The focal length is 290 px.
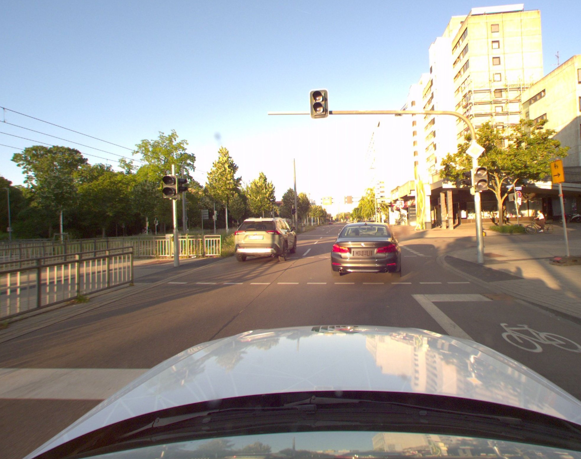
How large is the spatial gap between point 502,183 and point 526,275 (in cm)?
2591

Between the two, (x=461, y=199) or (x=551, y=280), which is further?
(x=461, y=199)

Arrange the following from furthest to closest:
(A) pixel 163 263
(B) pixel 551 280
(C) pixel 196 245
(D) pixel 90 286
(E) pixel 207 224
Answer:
(E) pixel 207 224
(C) pixel 196 245
(A) pixel 163 263
(D) pixel 90 286
(B) pixel 551 280

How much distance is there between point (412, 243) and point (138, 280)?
13825 mm

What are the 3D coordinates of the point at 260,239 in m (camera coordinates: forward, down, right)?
(10.19, 0.31, -0.97)

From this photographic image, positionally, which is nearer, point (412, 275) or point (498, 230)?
point (412, 275)

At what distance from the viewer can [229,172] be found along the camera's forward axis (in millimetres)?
19435

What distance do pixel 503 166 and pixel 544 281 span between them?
22.8 m

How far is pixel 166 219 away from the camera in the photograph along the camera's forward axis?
57757 mm

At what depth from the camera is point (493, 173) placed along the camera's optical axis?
24.6 meters

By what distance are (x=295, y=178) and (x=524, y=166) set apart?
25496mm

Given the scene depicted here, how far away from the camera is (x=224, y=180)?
63.7 ft

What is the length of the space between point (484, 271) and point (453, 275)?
102 cm

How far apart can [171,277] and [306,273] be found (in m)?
3.75

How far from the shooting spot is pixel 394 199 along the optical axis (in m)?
50.7

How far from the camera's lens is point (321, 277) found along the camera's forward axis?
7.68m

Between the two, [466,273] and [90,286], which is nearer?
[466,273]

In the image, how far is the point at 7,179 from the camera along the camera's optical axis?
6470 centimetres

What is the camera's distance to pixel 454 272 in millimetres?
7626

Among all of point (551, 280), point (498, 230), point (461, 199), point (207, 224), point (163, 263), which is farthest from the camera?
point (207, 224)

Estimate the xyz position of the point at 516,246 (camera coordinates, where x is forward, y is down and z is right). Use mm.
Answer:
(11659, 797, 10252)

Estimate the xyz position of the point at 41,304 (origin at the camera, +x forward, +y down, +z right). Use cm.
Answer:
(557, 124, -413)

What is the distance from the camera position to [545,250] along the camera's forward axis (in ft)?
31.7
